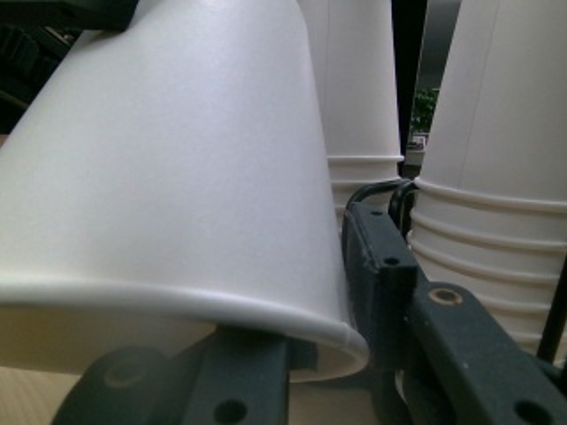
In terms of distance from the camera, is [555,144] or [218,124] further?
[555,144]

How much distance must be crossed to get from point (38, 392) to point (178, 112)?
0.820ft

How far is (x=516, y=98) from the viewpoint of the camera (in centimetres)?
15.6

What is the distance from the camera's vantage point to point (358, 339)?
0.07 metres

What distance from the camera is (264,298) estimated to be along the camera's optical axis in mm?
60

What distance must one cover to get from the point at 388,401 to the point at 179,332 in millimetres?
135

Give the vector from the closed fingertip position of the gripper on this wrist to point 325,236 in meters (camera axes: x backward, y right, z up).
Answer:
(0.033, -0.004, 0.001)

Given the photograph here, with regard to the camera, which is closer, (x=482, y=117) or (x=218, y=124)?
(x=218, y=124)

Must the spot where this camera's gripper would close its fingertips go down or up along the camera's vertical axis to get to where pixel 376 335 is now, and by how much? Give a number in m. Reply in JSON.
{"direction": "down", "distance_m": 0.018}

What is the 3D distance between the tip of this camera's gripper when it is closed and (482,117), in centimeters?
10.2

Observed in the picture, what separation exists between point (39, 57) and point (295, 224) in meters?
0.13

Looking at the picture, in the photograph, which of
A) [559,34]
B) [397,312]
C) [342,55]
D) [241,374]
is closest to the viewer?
[241,374]

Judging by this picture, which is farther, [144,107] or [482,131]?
[482,131]

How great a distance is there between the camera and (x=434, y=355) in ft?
0.19

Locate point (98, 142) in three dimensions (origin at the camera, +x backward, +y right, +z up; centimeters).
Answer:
(-6.4, -3.0, 1.1)

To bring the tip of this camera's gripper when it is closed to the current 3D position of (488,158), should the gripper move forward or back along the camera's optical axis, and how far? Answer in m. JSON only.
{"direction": "forward", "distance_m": 0.049}

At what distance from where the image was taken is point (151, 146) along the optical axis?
64 mm

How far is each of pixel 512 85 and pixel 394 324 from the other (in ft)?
0.44

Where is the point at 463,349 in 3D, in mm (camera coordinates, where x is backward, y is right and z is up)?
(-55, 26, -20)

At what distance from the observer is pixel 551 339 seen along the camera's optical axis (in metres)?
0.15

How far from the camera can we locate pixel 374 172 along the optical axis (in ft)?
0.75

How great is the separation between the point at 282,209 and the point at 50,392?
0.25 metres

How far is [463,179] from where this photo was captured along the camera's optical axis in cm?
16.9

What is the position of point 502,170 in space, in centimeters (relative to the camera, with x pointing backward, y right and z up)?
(-15.8, 9.2, 1.8)

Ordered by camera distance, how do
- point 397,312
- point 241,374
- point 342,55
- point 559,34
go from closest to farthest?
point 241,374 < point 397,312 < point 559,34 < point 342,55

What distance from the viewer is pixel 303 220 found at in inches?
2.93

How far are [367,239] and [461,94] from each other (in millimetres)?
123
